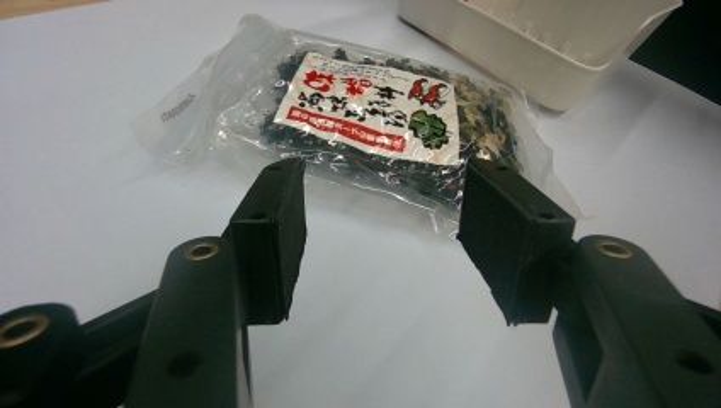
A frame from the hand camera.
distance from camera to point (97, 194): 201 mm
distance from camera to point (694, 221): 290 mm
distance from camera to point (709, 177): 334 mm
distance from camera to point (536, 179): 263 mm
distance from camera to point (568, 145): 320 mm
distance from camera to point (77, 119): 231 mm
